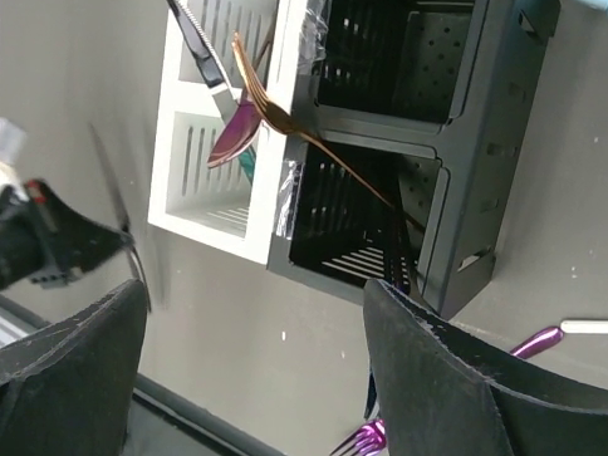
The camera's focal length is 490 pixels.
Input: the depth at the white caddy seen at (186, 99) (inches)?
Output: It's 12.7 inches away.
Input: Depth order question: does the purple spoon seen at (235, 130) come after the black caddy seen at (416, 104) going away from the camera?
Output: no
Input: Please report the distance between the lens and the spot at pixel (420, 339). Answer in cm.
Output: I'd estimate 9.8 centimeters.
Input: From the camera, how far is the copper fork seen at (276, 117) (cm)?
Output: Close to 25.9 centimeters.
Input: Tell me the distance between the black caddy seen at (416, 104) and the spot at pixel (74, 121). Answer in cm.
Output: About 44.3 centimeters apart.
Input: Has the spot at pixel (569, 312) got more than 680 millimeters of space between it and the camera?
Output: no
